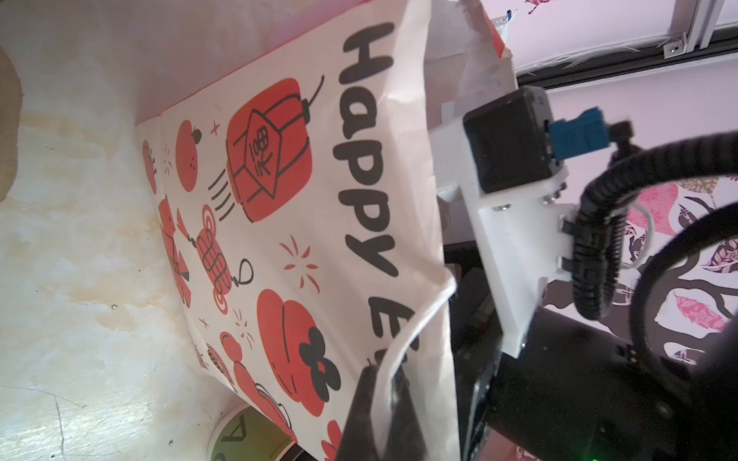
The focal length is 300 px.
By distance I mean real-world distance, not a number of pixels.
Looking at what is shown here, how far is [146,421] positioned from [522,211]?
0.32m

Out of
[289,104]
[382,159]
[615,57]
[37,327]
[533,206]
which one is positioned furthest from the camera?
[615,57]

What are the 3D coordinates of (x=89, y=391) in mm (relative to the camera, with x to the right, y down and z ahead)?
(-203, 109, 235)

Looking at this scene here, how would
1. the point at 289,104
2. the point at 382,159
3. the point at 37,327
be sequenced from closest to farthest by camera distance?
the point at 382,159
the point at 289,104
the point at 37,327

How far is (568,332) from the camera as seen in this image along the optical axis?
0.13m

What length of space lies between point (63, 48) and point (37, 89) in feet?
0.11

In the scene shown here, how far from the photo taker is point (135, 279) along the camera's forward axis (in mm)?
250

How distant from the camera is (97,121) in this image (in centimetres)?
22.4

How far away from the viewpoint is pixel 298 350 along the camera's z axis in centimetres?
13.1

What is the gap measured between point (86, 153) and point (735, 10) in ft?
3.10

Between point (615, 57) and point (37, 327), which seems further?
point (615, 57)

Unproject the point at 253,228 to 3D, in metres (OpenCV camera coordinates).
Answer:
(-0.051, -0.001, 0.135)

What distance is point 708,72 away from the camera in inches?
21.85

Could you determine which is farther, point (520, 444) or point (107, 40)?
point (107, 40)

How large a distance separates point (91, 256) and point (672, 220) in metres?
0.87

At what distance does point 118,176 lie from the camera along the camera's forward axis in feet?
0.77

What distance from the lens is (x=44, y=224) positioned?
209mm

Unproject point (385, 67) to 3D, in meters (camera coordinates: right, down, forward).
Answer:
(0.004, -0.039, 0.074)

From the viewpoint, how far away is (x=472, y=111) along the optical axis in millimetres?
114

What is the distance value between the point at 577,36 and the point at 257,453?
86.7cm

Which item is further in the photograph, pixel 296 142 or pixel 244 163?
pixel 244 163

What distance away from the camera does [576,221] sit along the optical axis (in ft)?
0.38

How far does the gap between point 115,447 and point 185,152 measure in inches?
9.02
